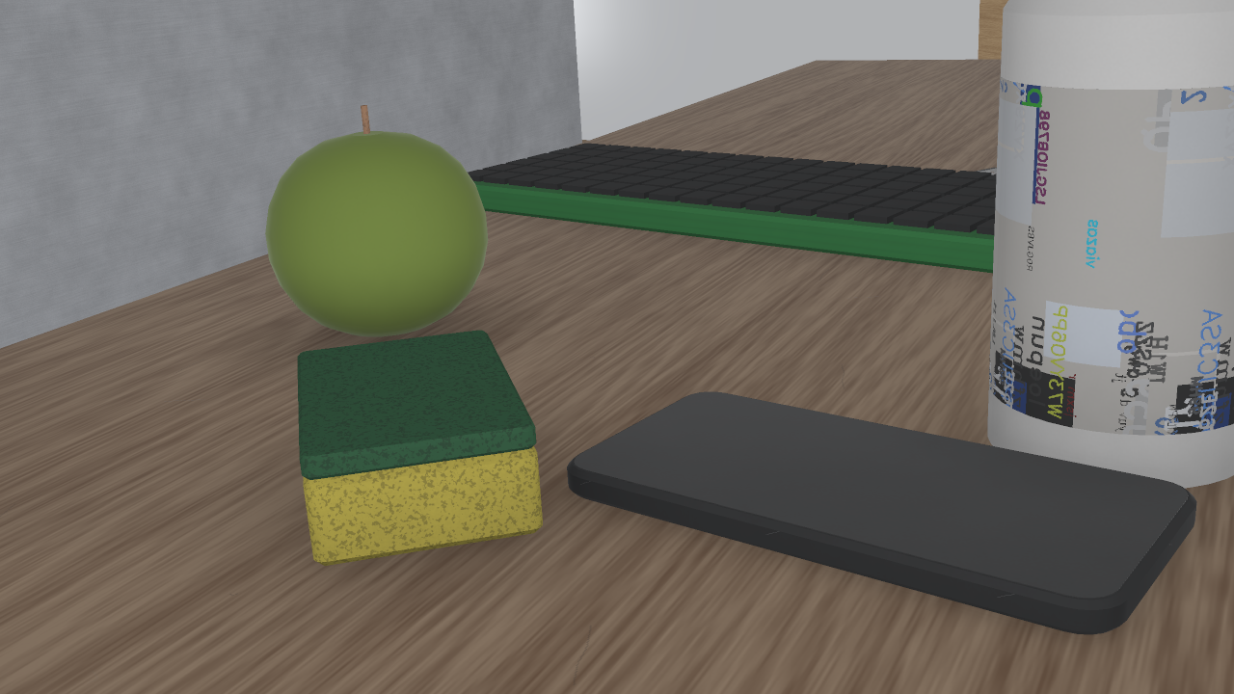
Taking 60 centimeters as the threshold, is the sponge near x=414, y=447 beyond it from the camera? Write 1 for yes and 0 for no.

0

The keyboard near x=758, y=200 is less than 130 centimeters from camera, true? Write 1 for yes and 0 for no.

1

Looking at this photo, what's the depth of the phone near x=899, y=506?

30.6 centimeters

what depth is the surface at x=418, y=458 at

30.7 centimeters

